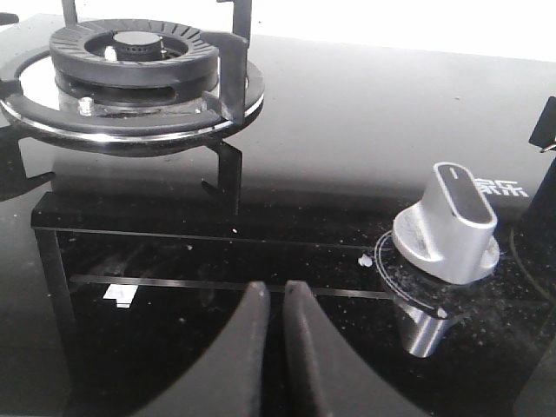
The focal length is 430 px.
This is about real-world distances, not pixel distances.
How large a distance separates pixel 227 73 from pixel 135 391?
0.607ft

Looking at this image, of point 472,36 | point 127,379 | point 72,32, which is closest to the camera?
point 127,379

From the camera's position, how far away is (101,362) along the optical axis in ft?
0.479

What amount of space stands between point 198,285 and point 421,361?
0.091 metres

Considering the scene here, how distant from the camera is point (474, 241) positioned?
0.163 metres

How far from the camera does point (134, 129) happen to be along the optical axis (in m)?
0.262

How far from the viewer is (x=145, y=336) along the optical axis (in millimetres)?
156

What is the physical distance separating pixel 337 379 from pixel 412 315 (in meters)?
0.109

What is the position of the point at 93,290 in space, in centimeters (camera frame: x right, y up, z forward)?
(-7.4, -4.0, 17.3)

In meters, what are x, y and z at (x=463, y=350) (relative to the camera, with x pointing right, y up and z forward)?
(0.069, -0.060, 0.162)

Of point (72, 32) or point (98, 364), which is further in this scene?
point (72, 32)

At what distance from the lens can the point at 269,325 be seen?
13.1 cm

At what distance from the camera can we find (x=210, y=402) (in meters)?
0.061

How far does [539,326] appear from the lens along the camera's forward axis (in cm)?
17.4

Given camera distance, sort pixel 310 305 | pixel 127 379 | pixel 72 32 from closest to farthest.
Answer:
pixel 310 305 < pixel 127 379 < pixel 72 32

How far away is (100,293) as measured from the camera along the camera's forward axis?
172 mm

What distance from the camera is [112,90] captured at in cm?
29.3

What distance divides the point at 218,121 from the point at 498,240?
17.9cm

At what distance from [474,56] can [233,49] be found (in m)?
0.361

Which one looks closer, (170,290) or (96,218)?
(170,290)

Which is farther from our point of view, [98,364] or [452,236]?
[452,236]

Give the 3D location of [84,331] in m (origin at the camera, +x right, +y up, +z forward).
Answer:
(-0.070, -0.051, 0.156)

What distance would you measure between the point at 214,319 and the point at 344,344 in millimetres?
87
